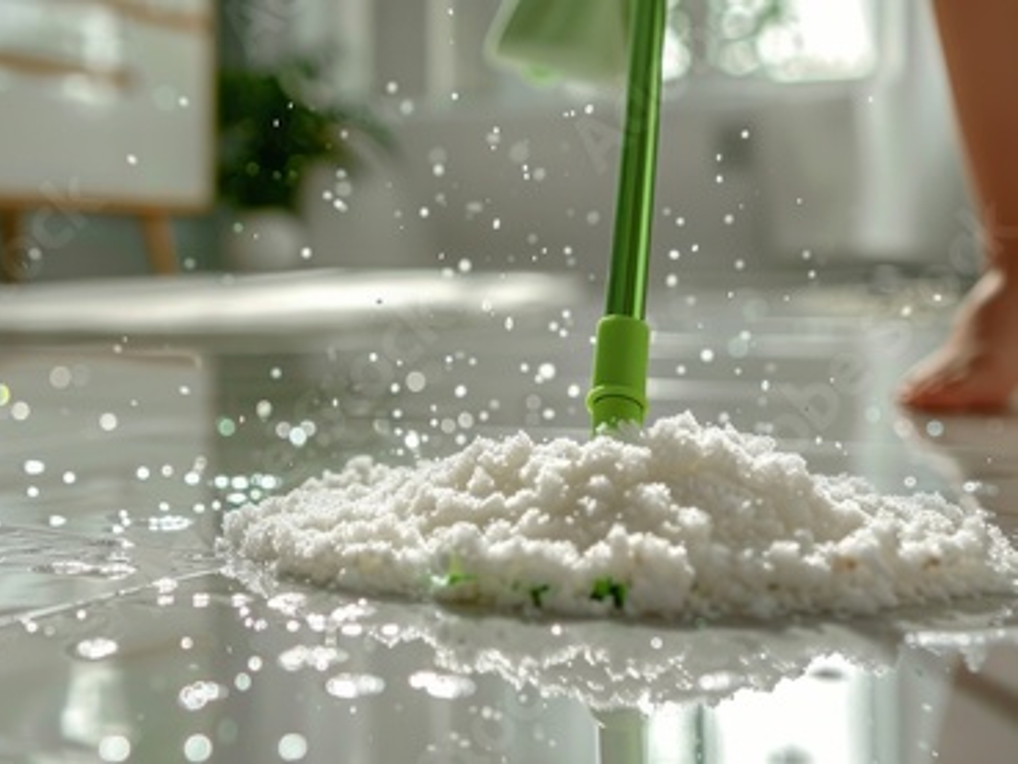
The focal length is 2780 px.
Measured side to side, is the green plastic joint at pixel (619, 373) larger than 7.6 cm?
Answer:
nope
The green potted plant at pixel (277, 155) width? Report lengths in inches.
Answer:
14.7 in
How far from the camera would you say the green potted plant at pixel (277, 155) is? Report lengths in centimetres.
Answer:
484.7 cm
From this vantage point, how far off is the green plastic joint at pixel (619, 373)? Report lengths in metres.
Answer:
1.896 m
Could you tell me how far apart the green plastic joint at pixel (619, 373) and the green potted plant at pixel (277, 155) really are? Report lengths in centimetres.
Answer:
299.0 cm
